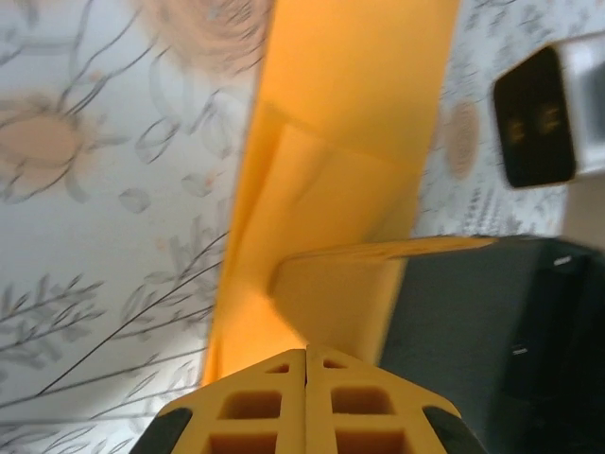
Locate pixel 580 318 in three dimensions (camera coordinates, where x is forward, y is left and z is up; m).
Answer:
(0.094, -0.072, -0.023)

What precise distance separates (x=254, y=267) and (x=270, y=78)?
54 millimetres

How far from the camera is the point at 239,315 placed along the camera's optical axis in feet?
0.360

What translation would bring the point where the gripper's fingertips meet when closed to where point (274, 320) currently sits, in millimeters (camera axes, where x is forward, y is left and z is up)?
(27, 10, 5)

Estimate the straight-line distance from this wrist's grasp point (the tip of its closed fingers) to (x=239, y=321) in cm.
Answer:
2.6

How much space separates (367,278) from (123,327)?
0.195 feet

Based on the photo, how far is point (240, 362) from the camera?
114 millimetres

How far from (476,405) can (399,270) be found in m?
0.038

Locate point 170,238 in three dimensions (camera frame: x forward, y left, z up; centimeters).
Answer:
(9.1, 3.1, -0.3)

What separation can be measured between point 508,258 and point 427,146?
0.298ft

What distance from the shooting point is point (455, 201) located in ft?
0.651

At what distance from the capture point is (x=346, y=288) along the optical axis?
0.315 feet

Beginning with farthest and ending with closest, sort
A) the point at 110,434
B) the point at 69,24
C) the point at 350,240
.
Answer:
the point at 350,240 > the point at 110,434 > the point at 69,24

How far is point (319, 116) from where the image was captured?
0.116 metres

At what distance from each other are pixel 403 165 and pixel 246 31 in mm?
87

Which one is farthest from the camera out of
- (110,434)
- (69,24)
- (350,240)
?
(350,240)

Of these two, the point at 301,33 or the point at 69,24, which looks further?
the point at 301,33

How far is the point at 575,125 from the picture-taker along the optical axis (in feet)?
0.343

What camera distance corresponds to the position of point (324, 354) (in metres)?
0.085

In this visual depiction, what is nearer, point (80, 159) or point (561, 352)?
point (80, 159)

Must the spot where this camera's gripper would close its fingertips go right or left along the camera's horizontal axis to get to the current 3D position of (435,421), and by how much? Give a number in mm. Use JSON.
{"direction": "right", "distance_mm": 20}

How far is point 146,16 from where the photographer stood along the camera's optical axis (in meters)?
0.078

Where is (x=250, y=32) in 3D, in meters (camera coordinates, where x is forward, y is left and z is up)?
(0.095, 0.012, 0.050)

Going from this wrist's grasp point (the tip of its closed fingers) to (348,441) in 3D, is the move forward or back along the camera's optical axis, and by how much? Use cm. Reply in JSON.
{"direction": "back", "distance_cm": 3.5}

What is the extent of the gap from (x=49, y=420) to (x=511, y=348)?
10.7 centimetres

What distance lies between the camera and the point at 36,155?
69mm

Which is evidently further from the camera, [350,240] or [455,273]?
[350,240]
